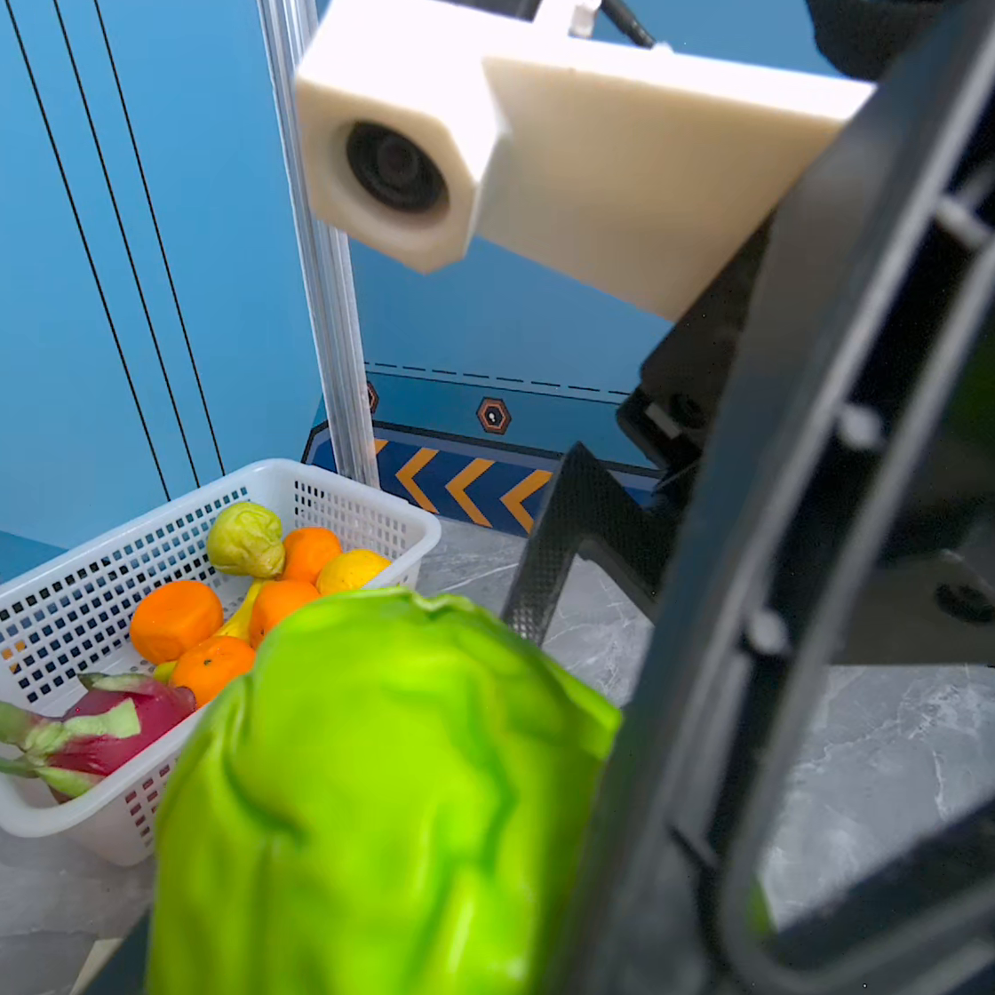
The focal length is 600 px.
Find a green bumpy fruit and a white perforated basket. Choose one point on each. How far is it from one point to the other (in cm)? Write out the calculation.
Green bumpy fruit: at (243, 543), depth: about 57.0 cm
White perforated basket: at (12, 647), depth: about 49.3 cm
Offset across the image: about 18.1 cm
Depth offset = 57.0 - 49.3 = 7.7 cm
Distance = sqrt(offset across the image^2 + depth offset^2) = sqrt(18.1^2 + 7.7^2) = 19.7 cm
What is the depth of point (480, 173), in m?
0.10
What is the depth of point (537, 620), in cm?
12.8
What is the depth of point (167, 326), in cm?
59.7
